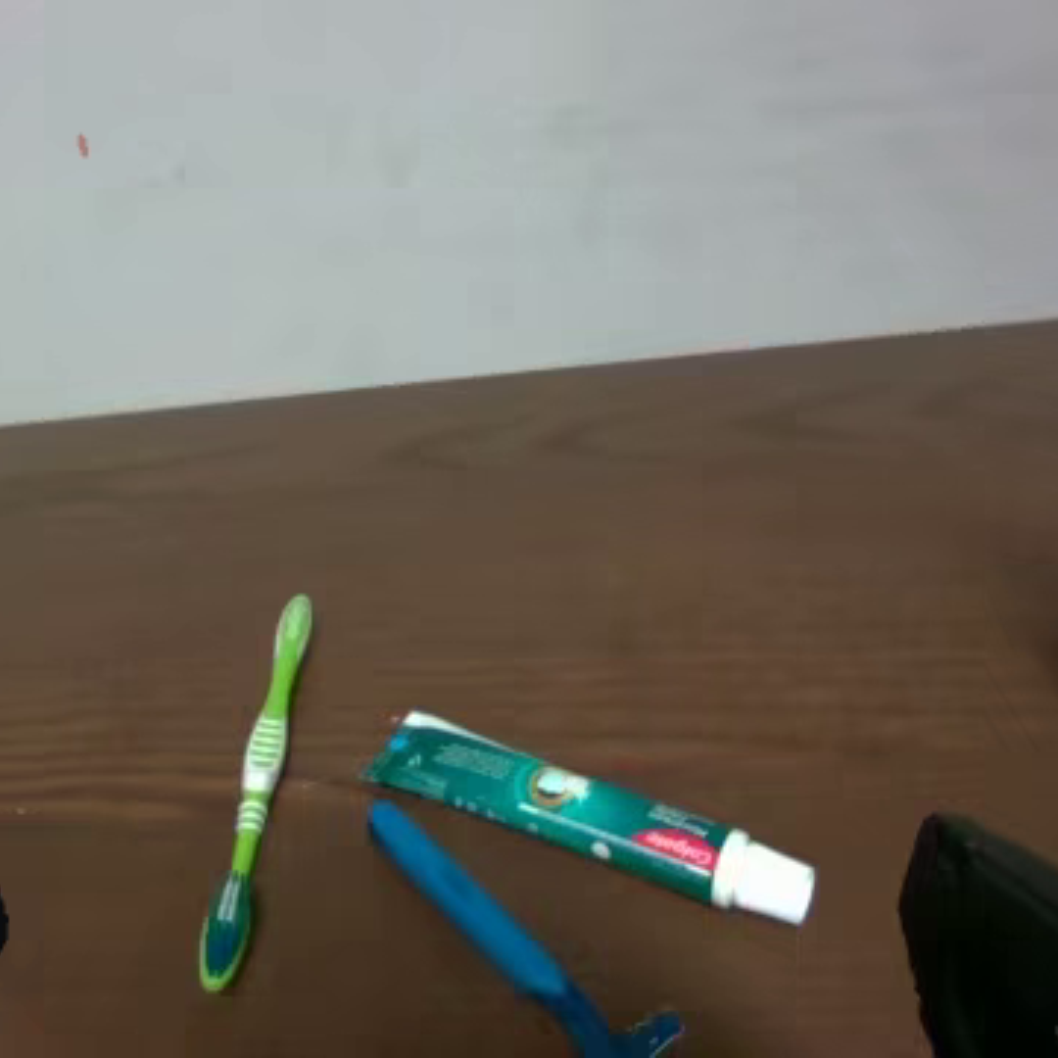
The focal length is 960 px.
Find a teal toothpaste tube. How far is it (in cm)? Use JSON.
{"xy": [442, 762], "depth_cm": 31.5}
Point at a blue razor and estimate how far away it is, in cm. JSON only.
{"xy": [430, 868], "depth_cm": 27.8}
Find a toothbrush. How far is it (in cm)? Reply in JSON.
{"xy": [227, 921], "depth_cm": 27.4}
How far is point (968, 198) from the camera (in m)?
0.55
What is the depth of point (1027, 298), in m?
0.58
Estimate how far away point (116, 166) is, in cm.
53.6
